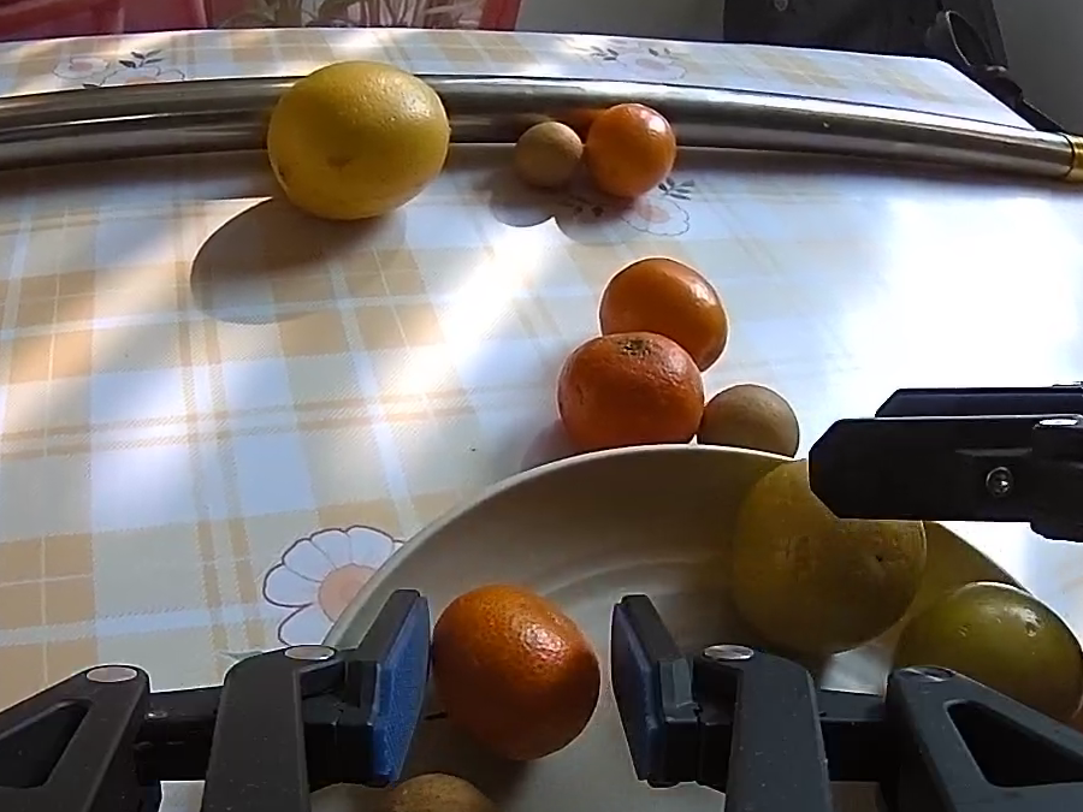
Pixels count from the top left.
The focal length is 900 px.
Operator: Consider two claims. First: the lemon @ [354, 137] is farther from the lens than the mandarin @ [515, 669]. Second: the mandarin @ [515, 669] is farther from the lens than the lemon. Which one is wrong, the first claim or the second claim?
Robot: the second claim
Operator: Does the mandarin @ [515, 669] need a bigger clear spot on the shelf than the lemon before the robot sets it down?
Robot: no
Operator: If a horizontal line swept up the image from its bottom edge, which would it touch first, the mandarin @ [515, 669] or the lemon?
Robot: the mandarin
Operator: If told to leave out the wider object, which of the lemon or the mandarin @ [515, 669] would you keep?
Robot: the mandarin
